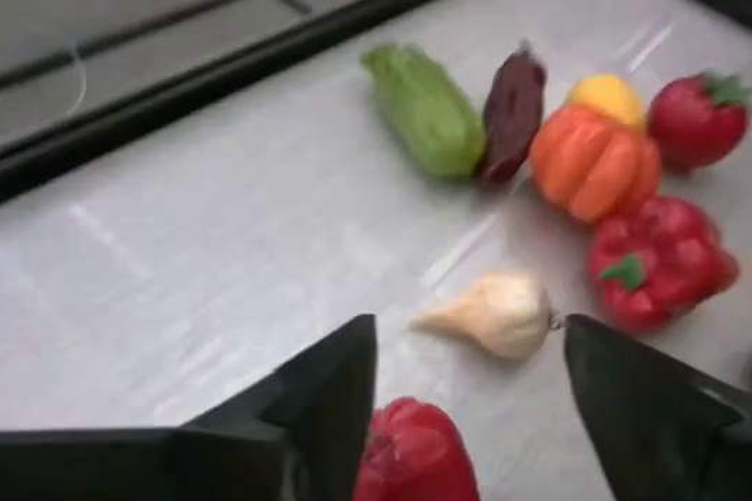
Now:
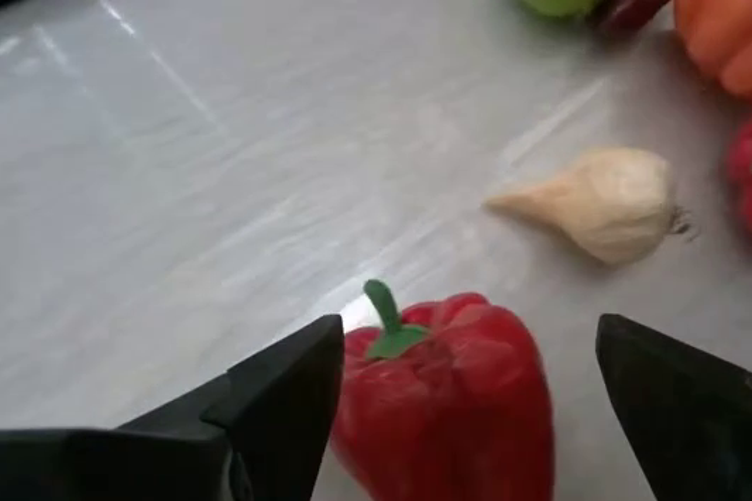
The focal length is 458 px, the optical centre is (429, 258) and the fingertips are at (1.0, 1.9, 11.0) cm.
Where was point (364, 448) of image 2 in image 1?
out of view
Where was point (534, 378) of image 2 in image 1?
[457, 453]
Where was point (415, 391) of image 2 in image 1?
[371, 475]
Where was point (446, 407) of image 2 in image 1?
[394, 482]
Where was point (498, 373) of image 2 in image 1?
[430, 450]
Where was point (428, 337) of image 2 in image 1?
[376, 434]
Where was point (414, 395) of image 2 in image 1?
[371, 478]
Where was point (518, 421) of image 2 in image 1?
[448, 487]
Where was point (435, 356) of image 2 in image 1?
[382, 447]
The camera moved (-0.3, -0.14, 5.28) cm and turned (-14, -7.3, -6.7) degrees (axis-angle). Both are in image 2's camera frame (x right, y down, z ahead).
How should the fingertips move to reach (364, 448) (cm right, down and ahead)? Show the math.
In image 1: out of view, so can't triangulate
Depth: about 11.7 cm
Right of the camera = (x - centre x) * depth / focal length = (364 - 429) * 11.7 / 458 = -1.7 cm
Down from the camera = (y - centre y) * depth / focal length = (448 - 258) * 11.7 / 458 = 4.9 cm
From the fingertips = (right, down, depth) - fingertips = (-1.7, 4.9, 11.7) - (1.0, 1.9, 11.0) = (-2.7, 3.0, 0.7) cm
Between the fingers? no
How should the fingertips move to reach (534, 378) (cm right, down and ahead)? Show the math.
In image 1: (457, 453)
Lens distortion: small
Without the rotation = (457, 453) rotated by (14, 7.3, 6.7) degrees = (497, 338)
Parallax in y = 338 - 378 = -40 px
Pixels from centre = 338 - 258 = 80 px
Depth = (focal length * move down - pixels from centre * move ahead) / parallax = (458 * (-0.14) - 80 * 5.28) / (-40) = (-64.12 - 422.4) / (-40) = -486.52 / (-40) = 12.2 cm
Right of the camera = (x - centre x) * depth / focal length = (534 - 429) * 12.2 / 458 = 2.8 cm
Down from the camera = (y - centre y) * depth / focal length = (378 - 258) * 12.2 / 458 = 3.2 cm
From the fingertips = (right, down, depth) - fingertips = (2.8, 3.2, 12.2) - (1.0, 1.9, 11.0) = (1.8, 1.3, 1.2) cm
Between the fingers? maybe
